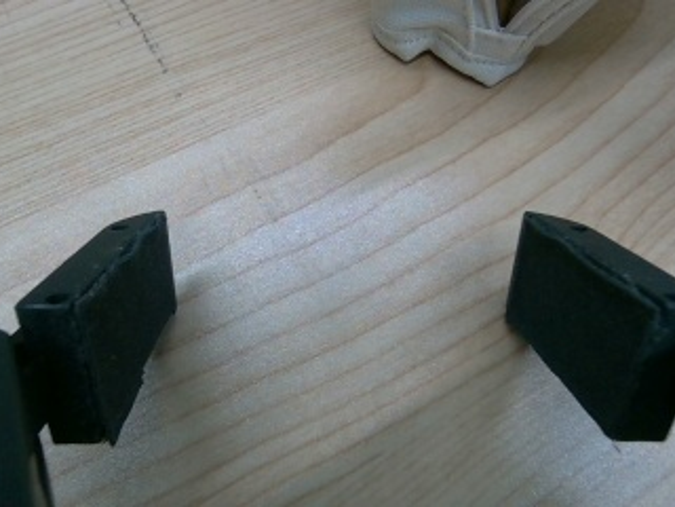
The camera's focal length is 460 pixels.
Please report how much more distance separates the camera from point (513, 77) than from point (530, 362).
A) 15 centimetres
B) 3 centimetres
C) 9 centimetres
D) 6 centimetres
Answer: B
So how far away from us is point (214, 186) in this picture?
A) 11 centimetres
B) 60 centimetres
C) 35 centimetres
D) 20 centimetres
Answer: A
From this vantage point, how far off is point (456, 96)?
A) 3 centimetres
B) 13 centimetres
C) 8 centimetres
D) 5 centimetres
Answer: B
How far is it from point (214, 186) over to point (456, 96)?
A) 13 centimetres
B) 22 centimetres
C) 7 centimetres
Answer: C
